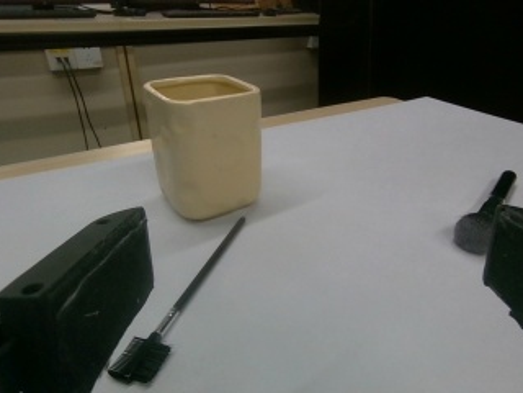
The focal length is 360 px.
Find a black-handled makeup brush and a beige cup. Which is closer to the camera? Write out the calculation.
Black-handled makeup brush: pixel (139, 362), depth: about 19.5 cm
Beige cup: pixel (205, 107), depth: about 26.4 cm
Compare the depths: 19.5 < 26.4
Closer: black-handled makeup brush
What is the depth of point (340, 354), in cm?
20.5
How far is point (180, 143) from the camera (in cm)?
27.2
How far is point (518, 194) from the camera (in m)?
0.379
